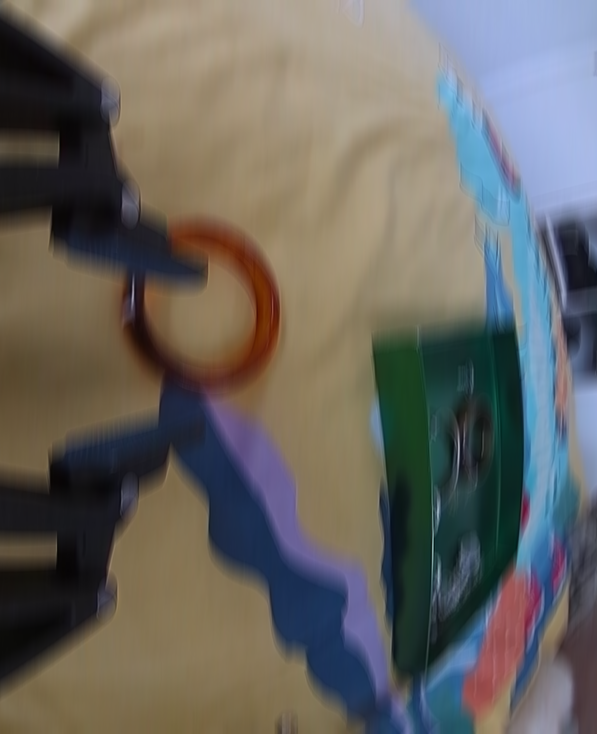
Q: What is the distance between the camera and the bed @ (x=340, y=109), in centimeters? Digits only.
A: 22.5
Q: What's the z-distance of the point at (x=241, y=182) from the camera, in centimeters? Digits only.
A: 16.8
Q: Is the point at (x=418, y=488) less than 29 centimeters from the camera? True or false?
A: True
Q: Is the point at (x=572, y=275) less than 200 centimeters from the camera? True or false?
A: True
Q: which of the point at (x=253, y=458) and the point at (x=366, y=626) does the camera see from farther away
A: point at (x=366, y=626)
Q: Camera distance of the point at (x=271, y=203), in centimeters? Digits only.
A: 18.0
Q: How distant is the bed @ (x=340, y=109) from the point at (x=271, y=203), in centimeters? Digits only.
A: 12.9
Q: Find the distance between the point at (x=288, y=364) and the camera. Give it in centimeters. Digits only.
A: 18.1
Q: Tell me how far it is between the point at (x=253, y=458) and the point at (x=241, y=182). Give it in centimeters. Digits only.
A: 13.9
